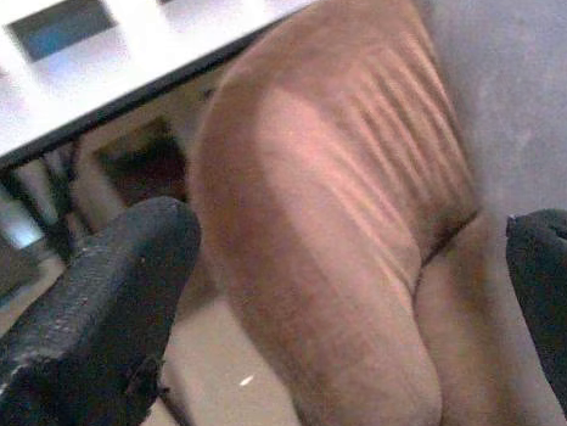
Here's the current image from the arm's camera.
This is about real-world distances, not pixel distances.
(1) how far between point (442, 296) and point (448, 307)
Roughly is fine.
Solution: ~2 cm
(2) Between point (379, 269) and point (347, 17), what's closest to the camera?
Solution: That would be point (379, 269).
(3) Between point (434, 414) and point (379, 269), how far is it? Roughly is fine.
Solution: Just about 15 cm.
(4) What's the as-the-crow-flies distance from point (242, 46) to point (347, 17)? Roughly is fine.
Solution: The distance is about 16 cm.
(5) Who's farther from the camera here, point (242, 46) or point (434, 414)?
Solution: Point (242, 46) is further.
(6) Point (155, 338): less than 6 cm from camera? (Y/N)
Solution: N.
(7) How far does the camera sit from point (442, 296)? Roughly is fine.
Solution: Roughly 65 cm from the viewpoint.
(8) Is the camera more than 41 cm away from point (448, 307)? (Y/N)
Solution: Y.
